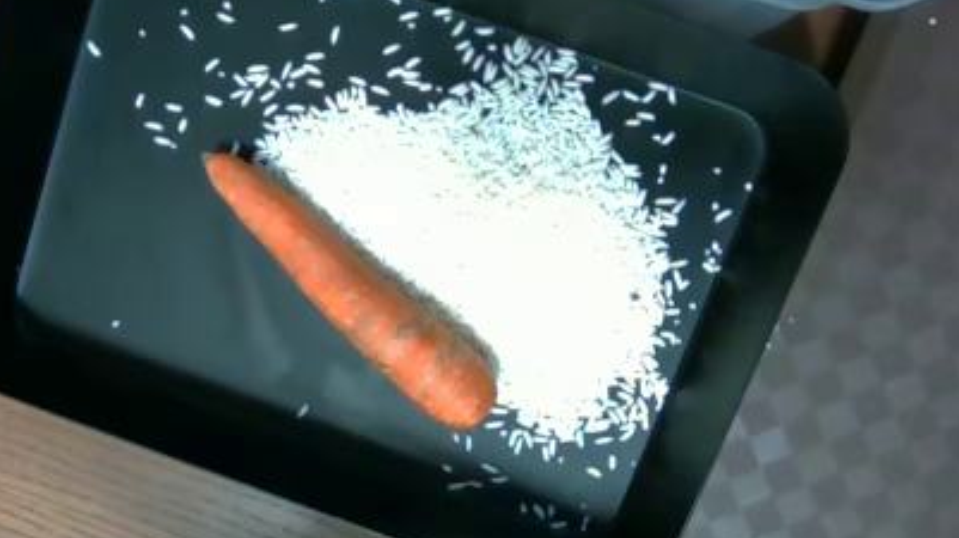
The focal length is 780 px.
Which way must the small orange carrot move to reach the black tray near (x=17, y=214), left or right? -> left
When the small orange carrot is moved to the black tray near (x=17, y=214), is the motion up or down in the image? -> up
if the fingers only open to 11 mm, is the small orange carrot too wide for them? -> yes
